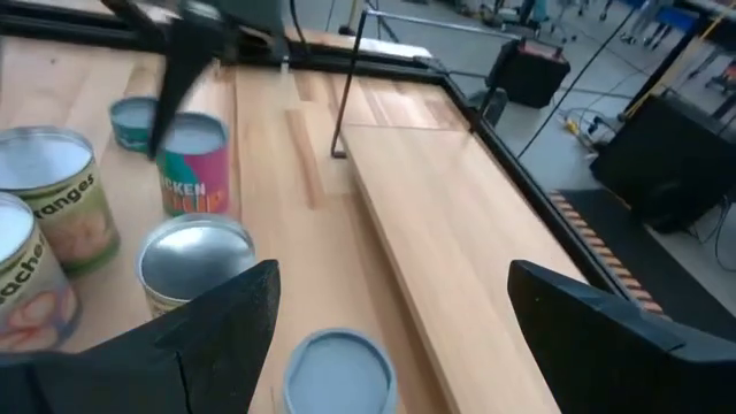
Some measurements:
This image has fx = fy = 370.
1. Distance, the surface at (153, 61) to the surface at (405, 159)? Reply in plain English.
The distance from the surface at (153, 61) to the surface at (405, 159) is 404 millimeters.
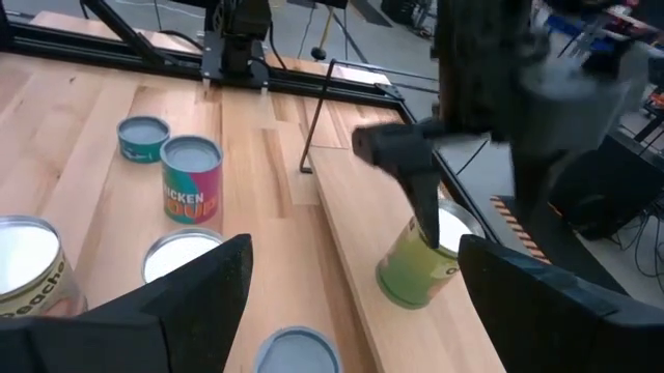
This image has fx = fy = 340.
2. Distance, the surface at (95, 251) to the surface at (431, 241)? Reply in plain English.
The distance from the surface at (95, 251) to the surface at (431, 241) is 328 millimeters.
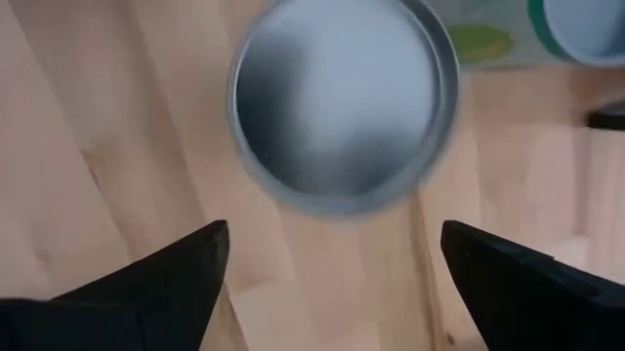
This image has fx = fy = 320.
3. Distance, the surface at (360, 128) to the surface at (258, 230)? Reply in plain English.
The distance from the surface at (360, 128) to the surface at (258, 230) is 127 millimeters.
